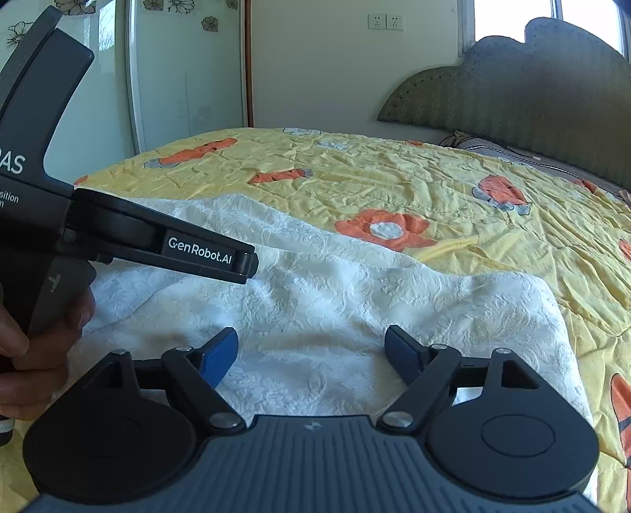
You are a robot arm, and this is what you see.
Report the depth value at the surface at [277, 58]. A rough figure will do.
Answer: About 135 centimeters
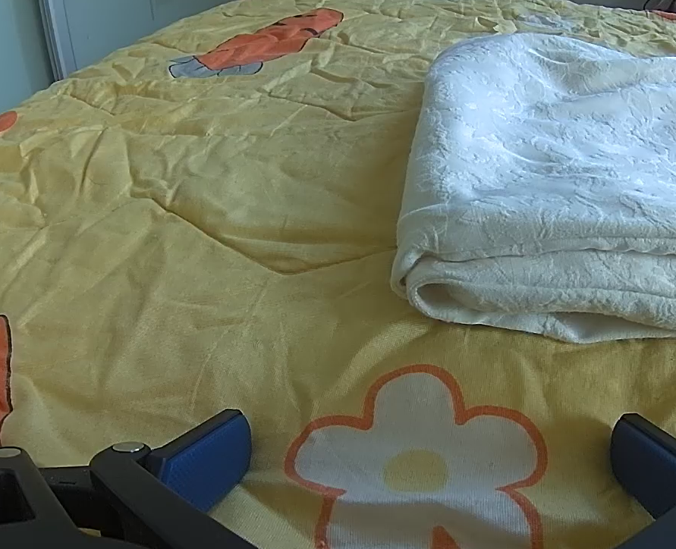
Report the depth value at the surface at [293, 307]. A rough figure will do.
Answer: About 19 centimeters
